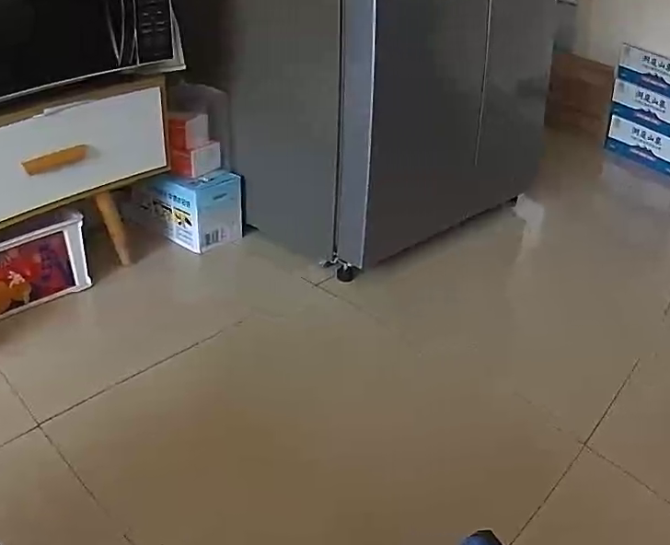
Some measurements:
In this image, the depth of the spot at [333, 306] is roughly 1.080m.
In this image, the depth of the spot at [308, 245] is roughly 1.191m.
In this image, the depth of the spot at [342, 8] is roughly 0.914m.
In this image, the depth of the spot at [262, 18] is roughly 1.025m.
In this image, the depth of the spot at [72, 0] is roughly 0.801m.
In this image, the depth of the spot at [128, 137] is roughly 1.021m.
